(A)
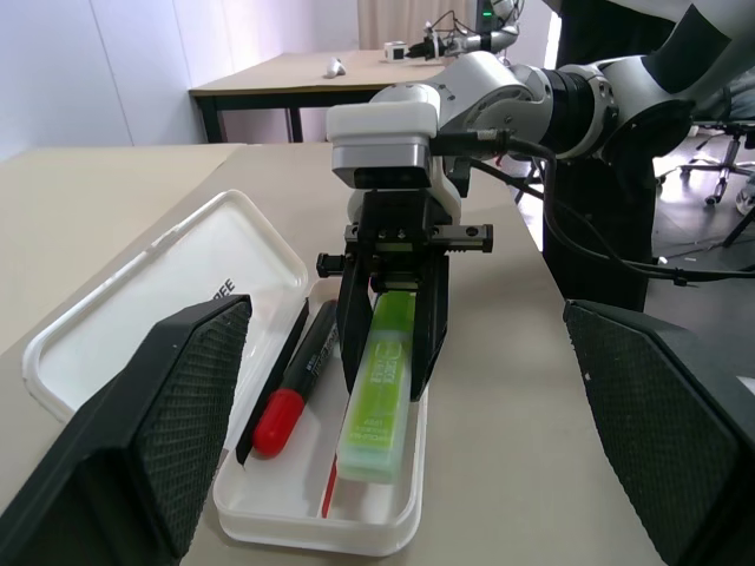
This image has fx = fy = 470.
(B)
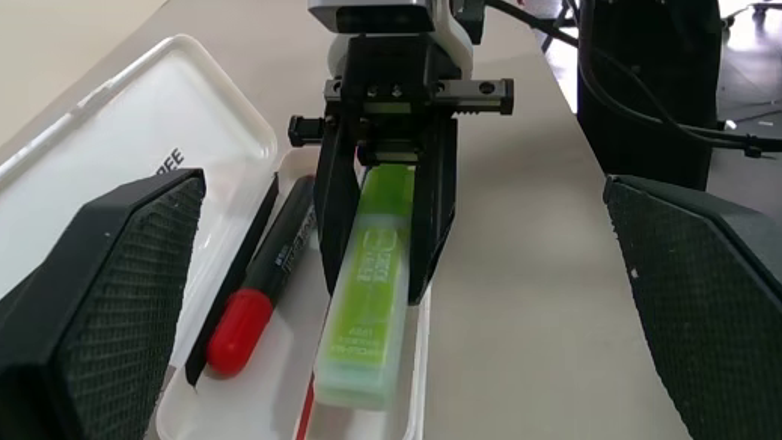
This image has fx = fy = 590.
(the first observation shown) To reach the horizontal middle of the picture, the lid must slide right.
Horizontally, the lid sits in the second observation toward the left.
